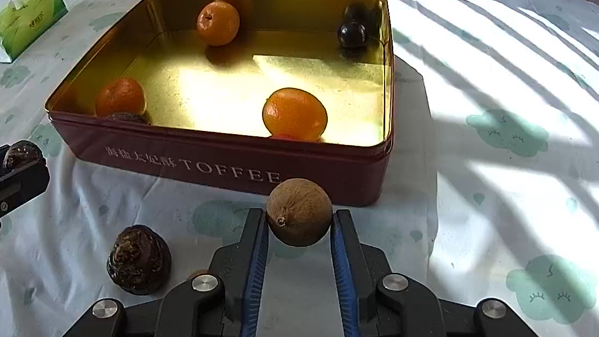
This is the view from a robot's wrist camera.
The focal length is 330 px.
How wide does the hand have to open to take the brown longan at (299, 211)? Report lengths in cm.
2.3 centimetres
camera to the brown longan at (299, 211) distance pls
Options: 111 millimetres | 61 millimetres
111 millimetres
